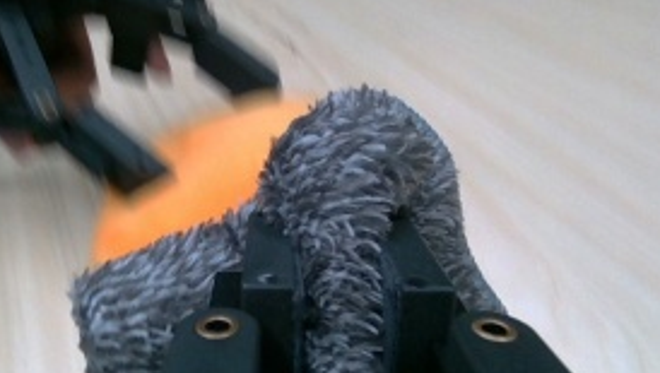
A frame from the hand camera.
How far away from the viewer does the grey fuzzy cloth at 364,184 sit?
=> 3.5 inches
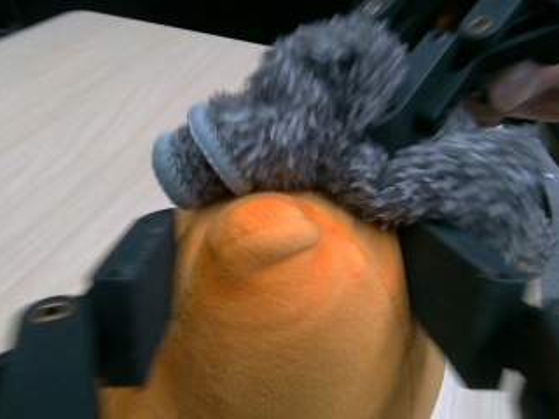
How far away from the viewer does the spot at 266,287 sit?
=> 2.9 inches
